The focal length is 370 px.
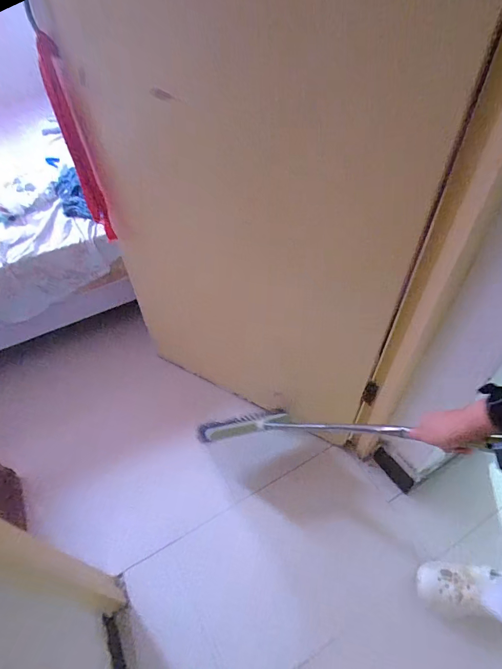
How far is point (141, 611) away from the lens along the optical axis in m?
0.947

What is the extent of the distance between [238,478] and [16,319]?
0.931 metres

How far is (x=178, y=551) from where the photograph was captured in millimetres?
1053

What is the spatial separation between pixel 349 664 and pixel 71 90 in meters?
1.426

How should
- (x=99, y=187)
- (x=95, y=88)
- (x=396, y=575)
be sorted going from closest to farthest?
(x=95, y=88)
(x=99, y=187)
(x=396, y=575)

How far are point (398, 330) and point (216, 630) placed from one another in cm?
88.4

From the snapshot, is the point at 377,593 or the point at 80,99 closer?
the point at 80,99

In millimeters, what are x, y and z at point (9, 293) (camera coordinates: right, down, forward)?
(-793, -134, 1215)

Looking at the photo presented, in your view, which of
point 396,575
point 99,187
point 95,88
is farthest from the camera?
point 396,575

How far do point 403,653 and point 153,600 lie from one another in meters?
0.634

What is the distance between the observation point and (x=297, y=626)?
3.113 feet

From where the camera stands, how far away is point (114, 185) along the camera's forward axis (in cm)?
87.5

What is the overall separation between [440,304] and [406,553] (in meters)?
0.722

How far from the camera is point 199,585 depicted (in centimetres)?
101.6

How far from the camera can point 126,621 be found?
923 millimetres

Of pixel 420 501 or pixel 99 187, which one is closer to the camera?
pixel 99 187

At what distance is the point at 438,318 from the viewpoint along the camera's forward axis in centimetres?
75.6

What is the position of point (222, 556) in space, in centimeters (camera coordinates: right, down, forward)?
(-8.3, 63.5, 105.9)

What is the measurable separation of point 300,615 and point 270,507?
269 millimetres

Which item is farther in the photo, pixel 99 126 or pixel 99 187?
pixel 99 187

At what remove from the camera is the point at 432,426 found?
0.551m

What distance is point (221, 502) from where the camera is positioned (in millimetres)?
1126

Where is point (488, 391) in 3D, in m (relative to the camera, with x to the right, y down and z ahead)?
(0.292, 0.070, 0.454)
